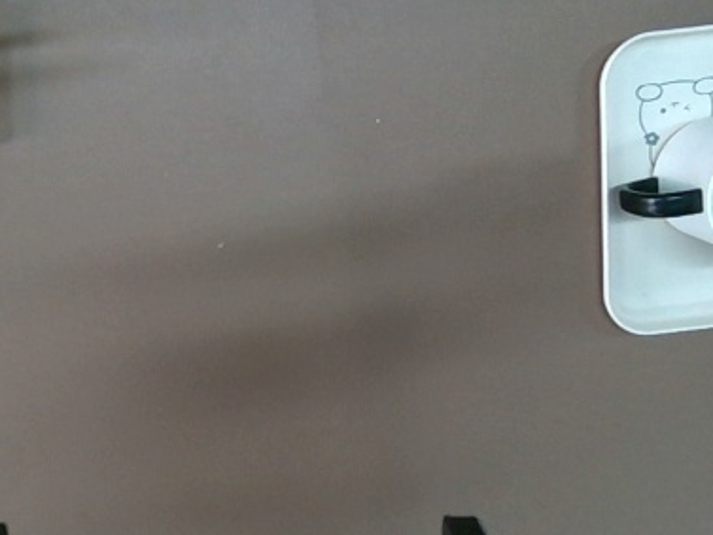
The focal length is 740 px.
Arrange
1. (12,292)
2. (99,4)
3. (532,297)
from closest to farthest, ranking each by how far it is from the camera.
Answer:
(99,4) < (12,292) < (532,297)

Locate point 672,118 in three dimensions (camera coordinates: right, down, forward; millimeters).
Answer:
(223, -107, 547)

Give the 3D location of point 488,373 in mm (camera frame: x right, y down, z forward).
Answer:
(100, 81, 577)

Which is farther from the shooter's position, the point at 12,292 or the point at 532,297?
the point at 532,297

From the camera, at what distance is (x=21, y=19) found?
47.8cm

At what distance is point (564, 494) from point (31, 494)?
0.427 m

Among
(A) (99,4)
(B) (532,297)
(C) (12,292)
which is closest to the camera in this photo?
(A) (99,4)

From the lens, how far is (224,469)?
572mm

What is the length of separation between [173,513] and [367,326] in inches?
8.60

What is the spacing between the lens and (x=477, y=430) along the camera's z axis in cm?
58.7

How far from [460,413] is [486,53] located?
10.60 inches

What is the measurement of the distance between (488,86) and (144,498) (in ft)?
1.341

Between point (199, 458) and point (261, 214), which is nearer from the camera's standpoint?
point (261, 214)

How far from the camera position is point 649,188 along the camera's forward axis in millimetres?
537

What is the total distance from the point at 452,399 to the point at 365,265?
12.8cm

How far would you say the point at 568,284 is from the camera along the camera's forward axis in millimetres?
568

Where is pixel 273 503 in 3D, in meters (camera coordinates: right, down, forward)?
(-0.067, 0.189, 0.583)

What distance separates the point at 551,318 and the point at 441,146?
0.157m

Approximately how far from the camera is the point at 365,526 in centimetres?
59.6

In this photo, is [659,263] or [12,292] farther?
[659,263]

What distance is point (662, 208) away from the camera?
48.6 centimetres

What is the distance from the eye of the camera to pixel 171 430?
1.835ft

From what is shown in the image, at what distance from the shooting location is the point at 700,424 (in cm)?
60.7
